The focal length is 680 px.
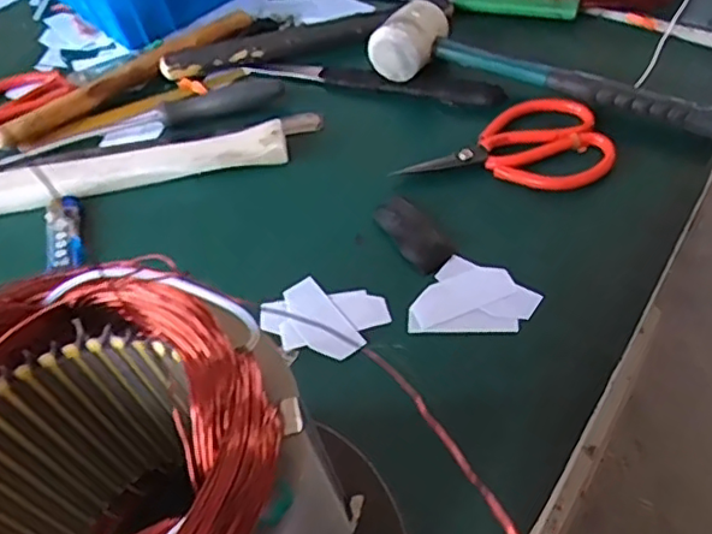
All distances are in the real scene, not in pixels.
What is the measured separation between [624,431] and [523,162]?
0.78 metres

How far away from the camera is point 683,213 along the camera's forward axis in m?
0.47

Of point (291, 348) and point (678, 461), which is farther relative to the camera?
point (678, 461)

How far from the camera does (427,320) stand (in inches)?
17.10

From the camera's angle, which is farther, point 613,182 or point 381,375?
point 613,182

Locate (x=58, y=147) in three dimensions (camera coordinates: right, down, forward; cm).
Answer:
(-24.3, -9.9, 59.6)

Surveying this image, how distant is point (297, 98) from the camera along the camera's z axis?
0.59 m

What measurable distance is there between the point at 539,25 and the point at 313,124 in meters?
0.23

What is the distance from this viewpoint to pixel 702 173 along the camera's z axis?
48.9 cm

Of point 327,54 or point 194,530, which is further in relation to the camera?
point 327,54

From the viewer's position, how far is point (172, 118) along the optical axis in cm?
59.2

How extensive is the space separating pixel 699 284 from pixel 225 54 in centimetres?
100.5

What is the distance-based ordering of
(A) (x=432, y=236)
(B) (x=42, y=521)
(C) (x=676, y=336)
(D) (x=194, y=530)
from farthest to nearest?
(C) (x=676, y=336) → (A) (x=432, y=236) → (B) (x=42, y=521) → (D) (x=194, y=530)

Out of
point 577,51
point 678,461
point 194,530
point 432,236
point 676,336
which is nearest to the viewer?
point 194,530

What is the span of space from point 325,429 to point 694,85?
17.21 inches

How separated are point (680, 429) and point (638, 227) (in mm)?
792

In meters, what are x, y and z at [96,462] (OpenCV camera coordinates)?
(-0.119, 0.091, 0.335)

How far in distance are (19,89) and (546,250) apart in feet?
1.58

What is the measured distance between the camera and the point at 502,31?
2.047 feet

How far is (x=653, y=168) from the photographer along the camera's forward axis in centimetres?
49.6

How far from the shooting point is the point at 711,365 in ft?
3.78

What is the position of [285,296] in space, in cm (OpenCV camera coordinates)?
(-4.6, 2.0, 46.4)

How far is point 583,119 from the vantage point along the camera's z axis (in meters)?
0.52
